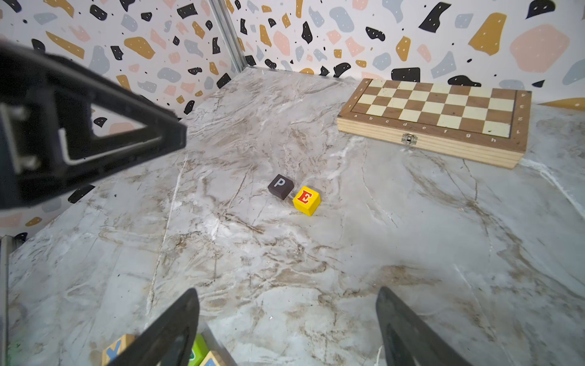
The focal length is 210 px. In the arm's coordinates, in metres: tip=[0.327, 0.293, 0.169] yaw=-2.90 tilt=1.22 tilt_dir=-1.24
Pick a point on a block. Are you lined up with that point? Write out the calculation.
Block: pixel (307, 200)
Going straight down, the gripper lands at: (326, 343)
Gap right in the picture ≈ -0.006 m
Gap up in the picture ≈ 0.149 m
Picture right, in the arm's axes = (cos(yaw), sin(yaw)) = (cos(-2.90), sin(-2.90)) = (-0.971, -0.239)
Picture up, in the arm's axes = (-sin(yaw), cos(yaw)) = (0.239, -0.971)
Move = gap right × picture right + gap up × picture up = -0.006 × (-0.971, -0.239) + 0.149 × (0.239, -0.971) = (0.041, -0.143) m
Goal = tip + move = (0.327, 0.293) + (0.041, -0.143) = (0.368, 0.150) m
Distance to move = √(0.041² + (-0.143)²) = 0.149 m
Lined up (within 0.02 m)? 0.149 ≥ 0.02, so no
